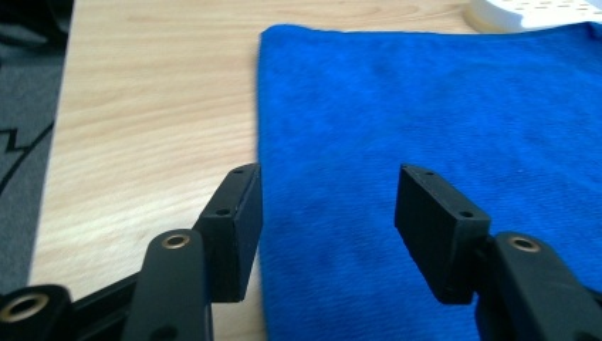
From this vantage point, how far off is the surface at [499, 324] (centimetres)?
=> about 6.3 cm
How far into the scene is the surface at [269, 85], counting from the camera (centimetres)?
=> about 20.6 cm
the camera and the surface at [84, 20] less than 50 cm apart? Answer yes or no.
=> yes
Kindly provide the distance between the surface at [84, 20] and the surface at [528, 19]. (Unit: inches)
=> about 14.3 in
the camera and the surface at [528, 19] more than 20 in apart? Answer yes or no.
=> no
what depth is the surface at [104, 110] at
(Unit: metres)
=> about 0.183 m
